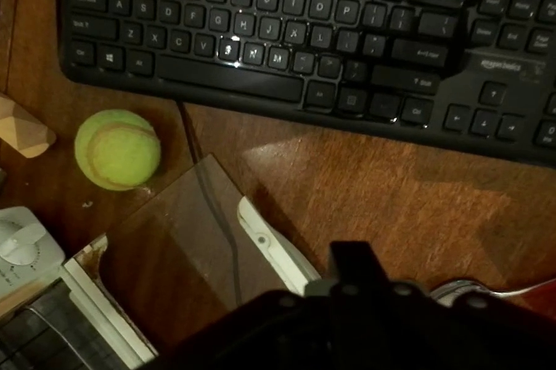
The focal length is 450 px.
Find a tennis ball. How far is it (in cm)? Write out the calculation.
Position in the image: (118, 143)
Opposite edges: (75, 150), (160, 150)
Size in pixels = 160 - 75 = 85 px
Real size: about 6.2 cm
Distance from the camera = focal length * real size / size in pixels = 450 * 6.2 / 85 = 32.8 cm
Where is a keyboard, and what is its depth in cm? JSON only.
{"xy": [504, 79], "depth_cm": 31.4}
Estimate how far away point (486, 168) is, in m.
0.35
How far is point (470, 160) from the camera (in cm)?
34.7
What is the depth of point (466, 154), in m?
0.35
